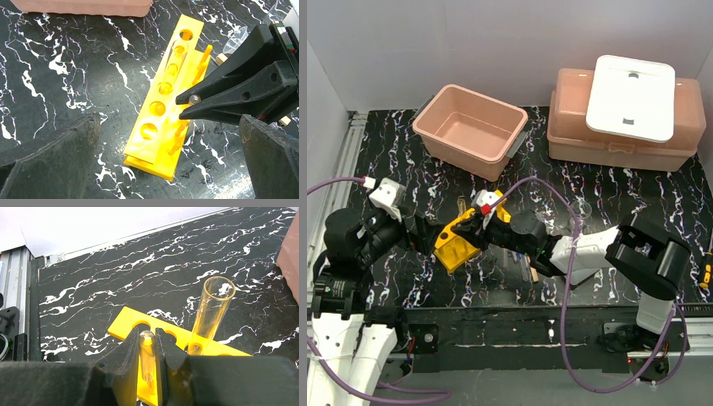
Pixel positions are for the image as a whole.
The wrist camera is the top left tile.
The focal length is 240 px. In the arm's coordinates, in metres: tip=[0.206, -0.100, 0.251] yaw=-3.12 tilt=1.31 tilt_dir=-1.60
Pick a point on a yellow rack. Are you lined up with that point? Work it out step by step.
Yellow rack: at (162, 107)
Spot straight below the gripper: (150, 155)
Offset right in the picture ≈ 0.015 m
Offset up in the picture ≈ 0.063 m
Picture right, in the arm's axes = (cos(yaw), sin(yaw)) = (cos(-3.12), sin(-3.12)) = (-1.000, -0.022)
Picture up, in the arm's axes = (-sin(yaw), cos(yaw)) = (0.022, -1.000)
Move = offset right · picture right + offset up · picture up = 0.015 · (-1.000, -0.022) + 0.063 · (0.022, -1.000) = (-0.014, -0.063) m
Target = tip + move = (0.206, -0.100) + (-0.014, -0.063) = (0.192, -0.163) m
Distance to move = √((-0.014)² + (-0.063)²) = 0.065 m
Lined up (within 0.02 m)? 0.065 ≥ 0.02, so no
